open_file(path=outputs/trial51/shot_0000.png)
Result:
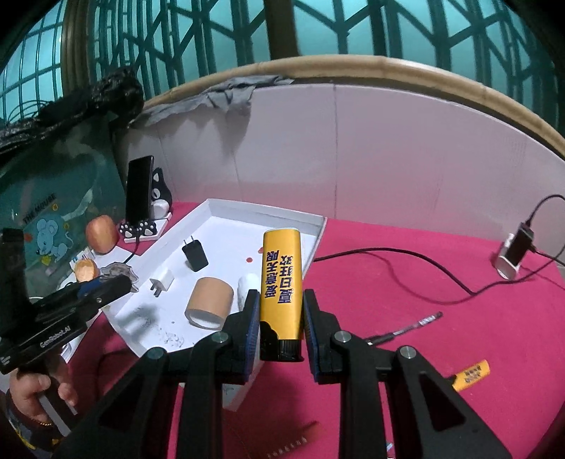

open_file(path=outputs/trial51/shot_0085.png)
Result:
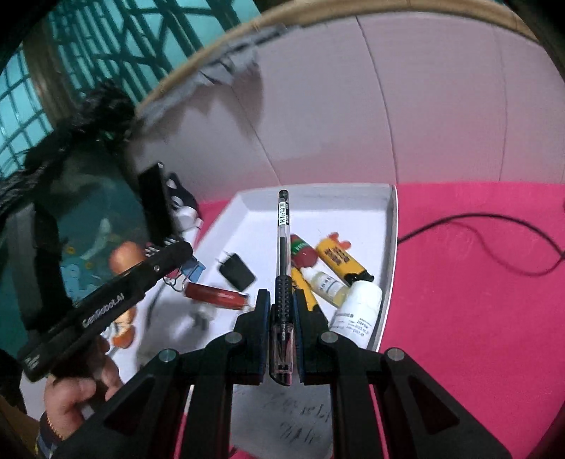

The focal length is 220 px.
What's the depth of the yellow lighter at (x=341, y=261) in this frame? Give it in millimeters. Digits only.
226

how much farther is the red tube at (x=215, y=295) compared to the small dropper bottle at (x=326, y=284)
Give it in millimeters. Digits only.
33

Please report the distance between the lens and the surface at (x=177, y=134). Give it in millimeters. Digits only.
346

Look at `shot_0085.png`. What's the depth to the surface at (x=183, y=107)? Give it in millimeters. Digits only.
297

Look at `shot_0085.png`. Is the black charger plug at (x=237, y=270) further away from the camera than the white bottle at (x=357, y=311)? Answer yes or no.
Yes.

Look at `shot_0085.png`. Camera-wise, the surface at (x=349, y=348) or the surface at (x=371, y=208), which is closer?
surface at (x=349, y=348)

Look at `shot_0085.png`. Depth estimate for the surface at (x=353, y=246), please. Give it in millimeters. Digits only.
248

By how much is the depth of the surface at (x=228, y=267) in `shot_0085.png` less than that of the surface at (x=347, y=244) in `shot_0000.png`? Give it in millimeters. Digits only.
110

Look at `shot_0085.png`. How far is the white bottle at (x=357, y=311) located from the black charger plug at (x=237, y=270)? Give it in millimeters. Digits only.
143

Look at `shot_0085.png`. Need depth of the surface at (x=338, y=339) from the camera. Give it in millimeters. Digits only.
77

